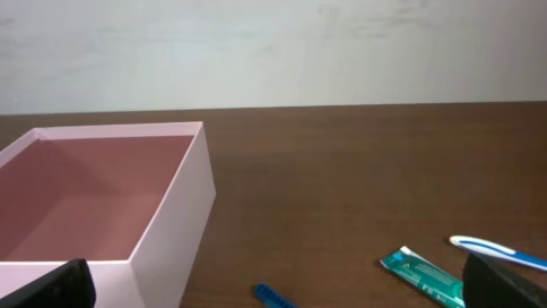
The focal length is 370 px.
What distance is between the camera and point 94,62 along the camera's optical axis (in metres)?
0.637

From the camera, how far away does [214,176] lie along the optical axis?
1.483ft

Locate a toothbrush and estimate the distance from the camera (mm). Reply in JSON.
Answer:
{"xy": [537, 264], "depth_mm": 298}

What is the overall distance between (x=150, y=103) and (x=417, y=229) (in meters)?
0.506

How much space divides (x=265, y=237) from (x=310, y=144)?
192mm

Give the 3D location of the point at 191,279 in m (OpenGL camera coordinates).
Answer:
(-0.071, -0.109, -0.321)

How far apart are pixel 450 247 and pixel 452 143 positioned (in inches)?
8.01

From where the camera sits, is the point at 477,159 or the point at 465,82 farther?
the point at 465,82

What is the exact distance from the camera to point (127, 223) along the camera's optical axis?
0.390m

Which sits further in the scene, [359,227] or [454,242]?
[359,227]

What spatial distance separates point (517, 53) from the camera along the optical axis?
0.553 meters

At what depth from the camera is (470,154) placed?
0.462 metres

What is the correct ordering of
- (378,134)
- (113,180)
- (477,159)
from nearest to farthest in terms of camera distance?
(113,180) < (477,159) < (378,134)

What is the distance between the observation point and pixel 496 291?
8.2cm

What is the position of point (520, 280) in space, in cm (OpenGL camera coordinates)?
(5.2, -2.7, -7.9)

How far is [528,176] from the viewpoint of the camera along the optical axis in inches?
16.37

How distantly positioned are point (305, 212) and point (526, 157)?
0.933 feet

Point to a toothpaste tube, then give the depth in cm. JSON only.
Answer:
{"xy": [424, 276], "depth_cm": 29.1}

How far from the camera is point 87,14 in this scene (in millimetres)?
593
